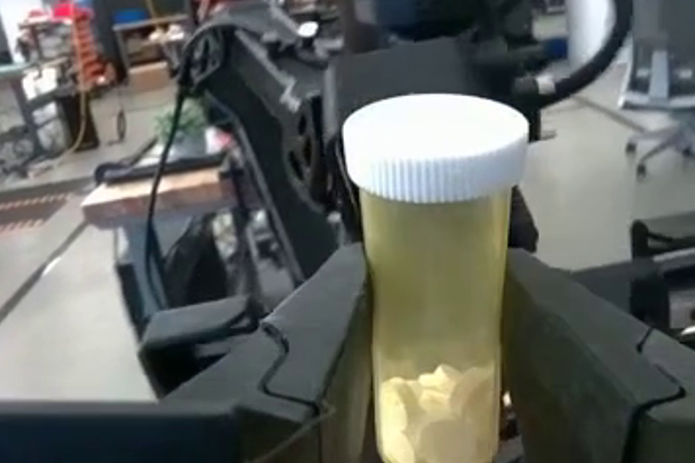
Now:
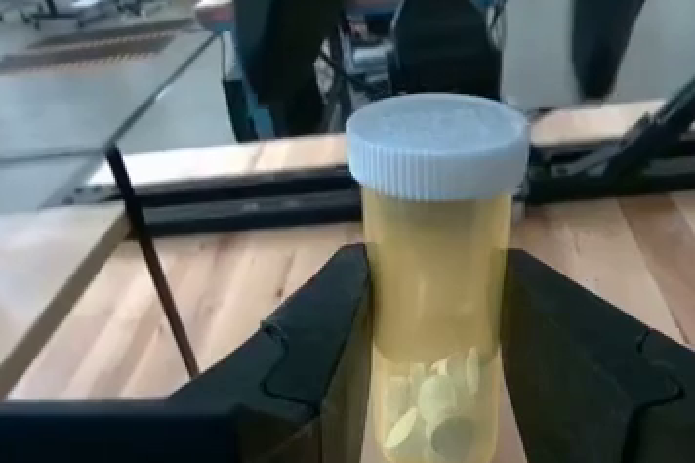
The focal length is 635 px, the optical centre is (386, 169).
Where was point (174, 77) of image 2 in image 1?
[63, 247]
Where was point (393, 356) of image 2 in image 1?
moved
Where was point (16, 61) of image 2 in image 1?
out of view
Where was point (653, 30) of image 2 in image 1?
[545, 171]
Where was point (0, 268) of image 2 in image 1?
out of view
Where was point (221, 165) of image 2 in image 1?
hidden
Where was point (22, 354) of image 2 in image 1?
out of view
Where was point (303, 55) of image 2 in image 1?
moved
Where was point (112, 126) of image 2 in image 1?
out of view
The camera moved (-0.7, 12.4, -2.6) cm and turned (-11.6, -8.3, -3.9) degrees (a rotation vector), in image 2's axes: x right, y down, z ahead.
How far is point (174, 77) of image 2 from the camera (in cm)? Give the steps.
Same point in image 1: (63, 247)
Lens distortion: small
Corrected for the turn = (63, 247) rotated by (11.6, 8.3, 3.9) degrees = (172, 99)
Parallax in y = 99 - 77 = 22 px
Pixels from centre = 99 - 169 = -70 px
Depth = (focal length × move down - pixels from centre × move ahead) / parallax = (635 × 12.4 - (-70) × (-2.6)) / 22 = (7874 - 182) / 22 = 7692 / 22 = 349.6 cm
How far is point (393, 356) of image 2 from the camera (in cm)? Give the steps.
Same point in image 1: it moved, so can't triangulate
Depth by eye ≈ 10.3 cm
